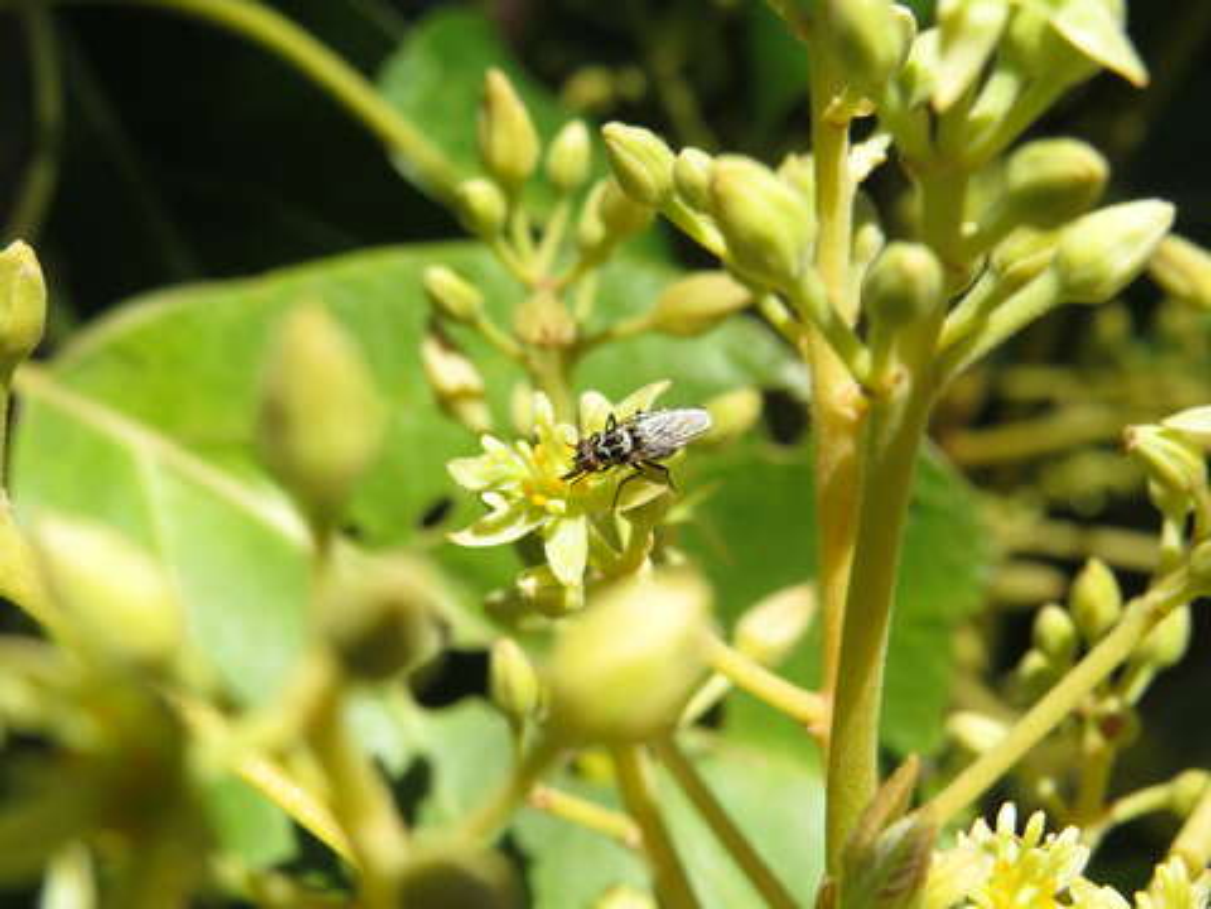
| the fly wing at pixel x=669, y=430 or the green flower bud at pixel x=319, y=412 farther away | fly wing |
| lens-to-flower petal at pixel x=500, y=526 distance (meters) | 0.100 |
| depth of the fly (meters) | 0.104 |
